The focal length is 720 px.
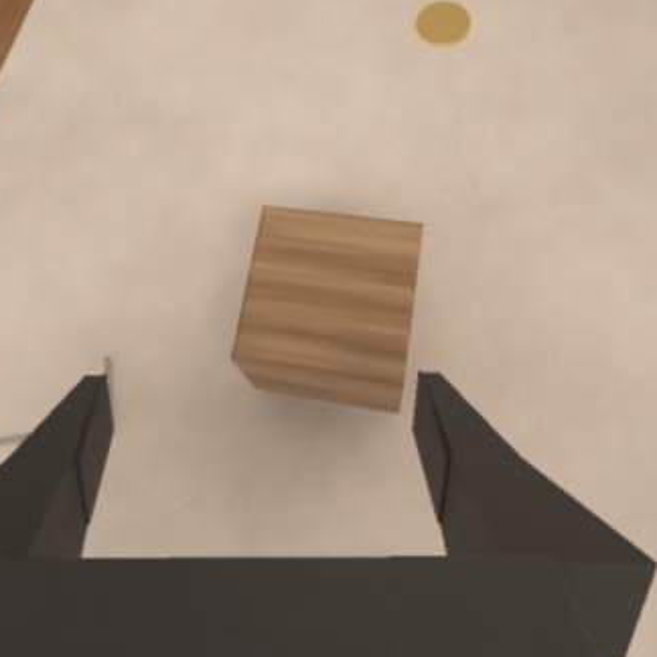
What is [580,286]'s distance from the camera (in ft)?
0.902

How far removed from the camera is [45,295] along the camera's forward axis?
28.7cm

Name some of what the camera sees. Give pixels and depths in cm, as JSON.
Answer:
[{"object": "cube", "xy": [329, 307], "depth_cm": 22.3}, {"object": "hex key", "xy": [13, 439], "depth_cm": 26.9}, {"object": "coin", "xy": [443, 23], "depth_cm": 30.7}]

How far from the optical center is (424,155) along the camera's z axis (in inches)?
11.54

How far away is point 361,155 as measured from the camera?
11.61 inches

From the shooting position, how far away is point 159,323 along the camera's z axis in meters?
0.281

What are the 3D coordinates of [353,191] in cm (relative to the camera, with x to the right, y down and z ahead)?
(1.0, -5.6, 29.1)

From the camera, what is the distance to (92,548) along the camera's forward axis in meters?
0.260

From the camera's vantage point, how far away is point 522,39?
30.5cm

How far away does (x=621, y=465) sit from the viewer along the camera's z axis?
10.17 inches

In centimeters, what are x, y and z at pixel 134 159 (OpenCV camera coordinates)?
(-8.4, -7.4, 30.1)

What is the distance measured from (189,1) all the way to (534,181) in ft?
0.587
